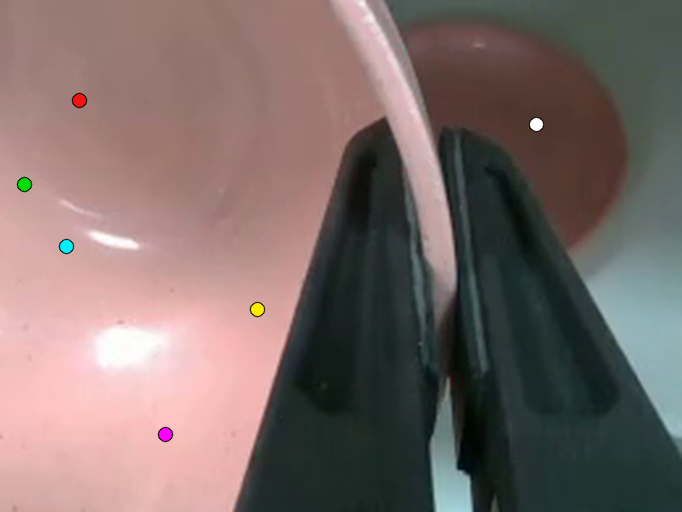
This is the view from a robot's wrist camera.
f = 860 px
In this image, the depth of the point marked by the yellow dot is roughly 0.157m.
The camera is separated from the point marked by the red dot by 0.157m.
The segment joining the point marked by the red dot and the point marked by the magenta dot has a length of 0.065m.
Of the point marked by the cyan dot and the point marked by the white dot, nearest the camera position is the point marked by the cyan dot.
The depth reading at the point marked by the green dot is 0.169m.
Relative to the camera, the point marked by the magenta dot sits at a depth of 0.165m.
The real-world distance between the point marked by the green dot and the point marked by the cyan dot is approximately 0.015m.
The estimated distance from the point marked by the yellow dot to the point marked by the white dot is 0.298m.
